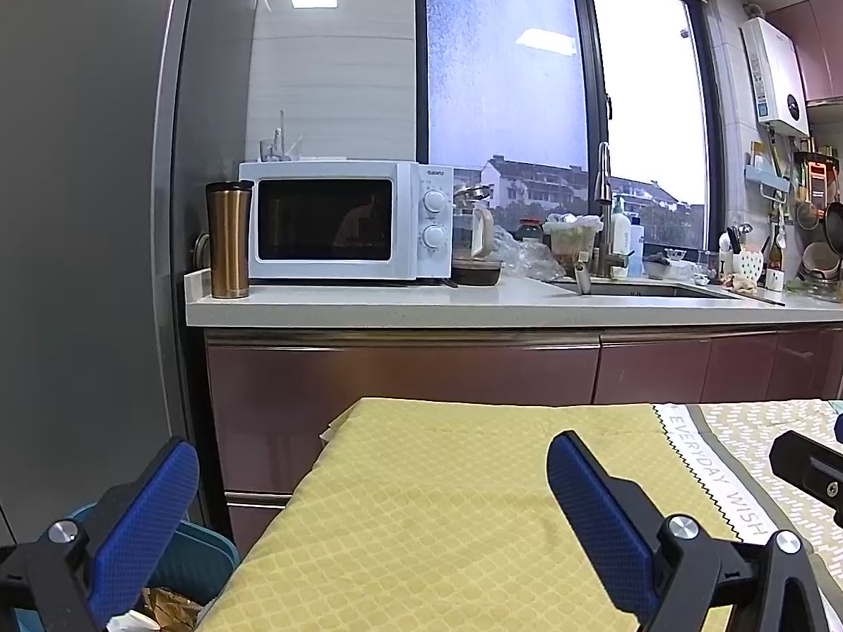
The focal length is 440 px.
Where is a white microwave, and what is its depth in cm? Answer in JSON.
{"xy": [322, 217], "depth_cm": 87.5}
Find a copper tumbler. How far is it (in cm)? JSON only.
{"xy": [227, 198], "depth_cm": 69.0}
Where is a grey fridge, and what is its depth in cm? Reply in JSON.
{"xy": [70, 77], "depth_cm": 49.8}
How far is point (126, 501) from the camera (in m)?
0.075
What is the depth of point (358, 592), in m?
0.221
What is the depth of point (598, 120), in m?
1.349
